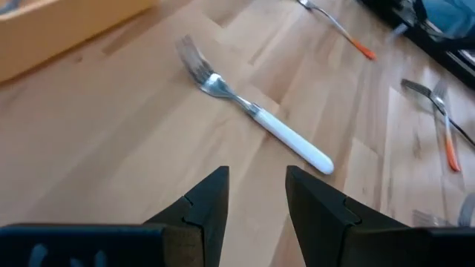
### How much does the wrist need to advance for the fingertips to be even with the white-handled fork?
10.4 cm

